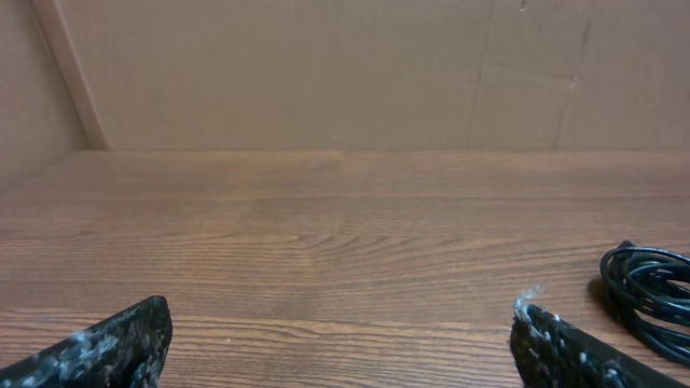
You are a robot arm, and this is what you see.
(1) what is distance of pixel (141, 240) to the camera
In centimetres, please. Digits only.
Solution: 41.3
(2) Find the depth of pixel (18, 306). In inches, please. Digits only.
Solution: 12.9
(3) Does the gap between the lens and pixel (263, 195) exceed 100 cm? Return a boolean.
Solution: False
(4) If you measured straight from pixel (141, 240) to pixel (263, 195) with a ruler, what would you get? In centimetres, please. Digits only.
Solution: 16.0
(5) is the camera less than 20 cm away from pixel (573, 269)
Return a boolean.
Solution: False
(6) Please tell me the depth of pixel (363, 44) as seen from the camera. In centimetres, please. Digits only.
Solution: 54.3
